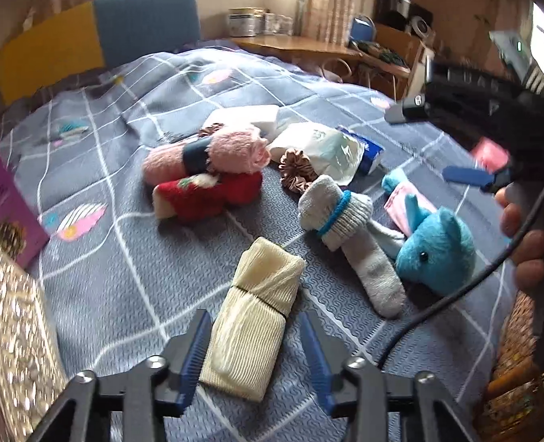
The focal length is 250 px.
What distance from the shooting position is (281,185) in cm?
26.2

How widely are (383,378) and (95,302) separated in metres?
0.20

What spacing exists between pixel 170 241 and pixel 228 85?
35.1cm

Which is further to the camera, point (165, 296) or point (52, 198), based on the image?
point (52, 198)

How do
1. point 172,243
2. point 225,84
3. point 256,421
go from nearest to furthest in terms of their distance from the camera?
1. point 256,421
2. point 172,243
3. point 225,84

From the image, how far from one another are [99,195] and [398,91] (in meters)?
2.12

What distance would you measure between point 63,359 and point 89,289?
0.217 ft

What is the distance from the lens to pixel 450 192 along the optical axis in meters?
0.30

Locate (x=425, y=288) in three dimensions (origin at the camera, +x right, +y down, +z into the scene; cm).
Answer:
(14.2, 5.7, 18.8)

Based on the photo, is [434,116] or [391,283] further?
[391,283]

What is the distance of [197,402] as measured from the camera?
118mm

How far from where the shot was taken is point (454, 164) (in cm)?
36.4

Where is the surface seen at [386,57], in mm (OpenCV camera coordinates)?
(754, -1087, 1218)

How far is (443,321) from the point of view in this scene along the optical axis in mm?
166

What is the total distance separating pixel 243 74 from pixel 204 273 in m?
0.42

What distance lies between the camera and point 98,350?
12.8 centimetres

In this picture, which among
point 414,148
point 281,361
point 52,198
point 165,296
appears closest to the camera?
point 281,361

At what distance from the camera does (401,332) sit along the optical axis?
6.31 inches

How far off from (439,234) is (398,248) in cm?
4.7

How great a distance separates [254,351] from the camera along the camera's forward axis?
0.13m

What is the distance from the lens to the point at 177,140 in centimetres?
30.9

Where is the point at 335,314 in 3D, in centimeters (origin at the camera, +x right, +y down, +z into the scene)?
(4.8, 6.8, 16.9)

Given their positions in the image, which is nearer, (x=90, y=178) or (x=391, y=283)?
(x=391, y=283)
